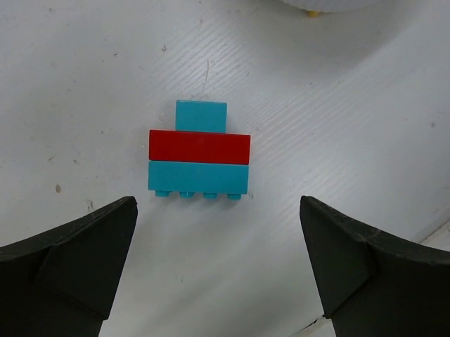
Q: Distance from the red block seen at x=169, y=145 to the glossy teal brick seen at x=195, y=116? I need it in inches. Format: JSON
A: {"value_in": 1.0}
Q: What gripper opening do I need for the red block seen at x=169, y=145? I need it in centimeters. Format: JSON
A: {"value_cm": 1.9}
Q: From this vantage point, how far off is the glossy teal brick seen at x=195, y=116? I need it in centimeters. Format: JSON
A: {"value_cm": 17.2}
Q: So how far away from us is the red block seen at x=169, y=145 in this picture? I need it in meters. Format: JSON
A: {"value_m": 0.173}
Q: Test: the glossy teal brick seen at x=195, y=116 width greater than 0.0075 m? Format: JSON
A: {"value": true}
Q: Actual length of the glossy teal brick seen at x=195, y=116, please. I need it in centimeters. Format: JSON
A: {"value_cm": 3.1}
